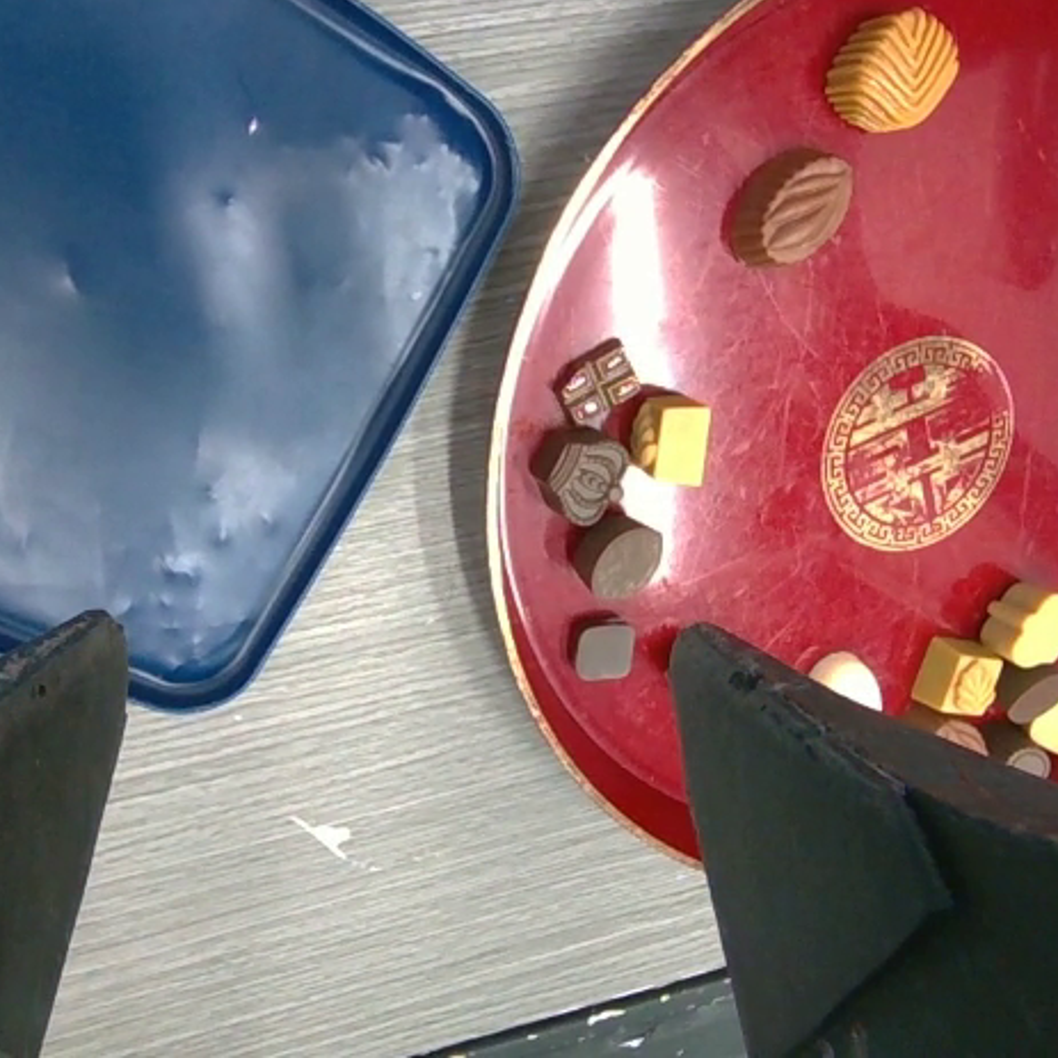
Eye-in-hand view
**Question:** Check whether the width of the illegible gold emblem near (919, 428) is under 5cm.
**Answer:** No

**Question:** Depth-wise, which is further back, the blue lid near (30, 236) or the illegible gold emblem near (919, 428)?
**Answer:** The illegible gold emblem

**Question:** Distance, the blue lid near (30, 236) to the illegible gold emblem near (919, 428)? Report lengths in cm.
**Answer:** 26.9cm

